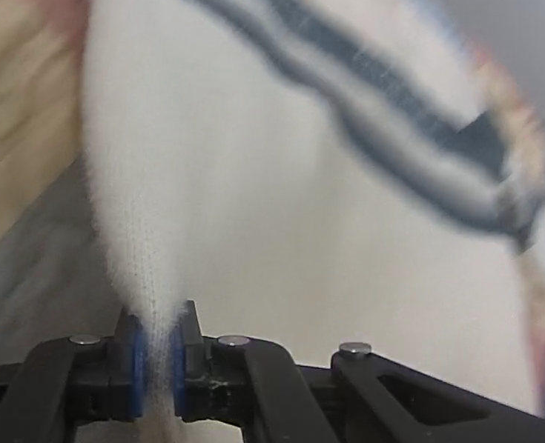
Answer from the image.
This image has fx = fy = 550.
Give the depth of the surface at (457,201) relative to the camera. I need it in mm. A rough figure will do. Answer in JSON. Answer: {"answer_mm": 520}
distance the surface at (83,404) and the surface at (422,170)
I need it in mm. A rough figure will do. Answer in JSON. Answer: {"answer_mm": 448}
camera distance: the surface at (83,404) less than the surface at (527,88)? Answer in JSON. Answer: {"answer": true}
Which is nearer in depth, the surface at (481,2) or the surface at (113,375)? Answer in JSON. Answer: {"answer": "surface at (113,375)"}
The surface at (422,170) further away than the surface at (493,45)? Answer in JSON. Answer: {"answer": false}
Now find how far the surface at (457,201) is from the surface at (493,45). I need it in mm. A rough figure will do. Answer in JSON. Answer: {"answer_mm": 1533}
